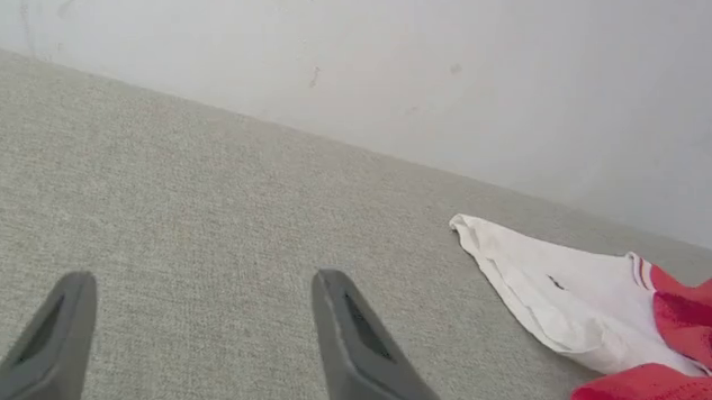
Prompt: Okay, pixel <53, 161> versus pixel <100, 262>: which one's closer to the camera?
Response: pixel <100, 262>

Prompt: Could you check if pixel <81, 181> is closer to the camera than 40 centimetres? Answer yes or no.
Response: yes

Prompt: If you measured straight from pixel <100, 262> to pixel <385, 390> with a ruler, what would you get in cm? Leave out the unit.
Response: 14.8

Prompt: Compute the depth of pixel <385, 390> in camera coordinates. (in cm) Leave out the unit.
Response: 7.9

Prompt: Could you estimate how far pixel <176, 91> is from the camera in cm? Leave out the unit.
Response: 50.9

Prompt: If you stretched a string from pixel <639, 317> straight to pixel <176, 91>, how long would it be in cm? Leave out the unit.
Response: 39.8

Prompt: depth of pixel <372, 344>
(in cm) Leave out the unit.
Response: 9.1

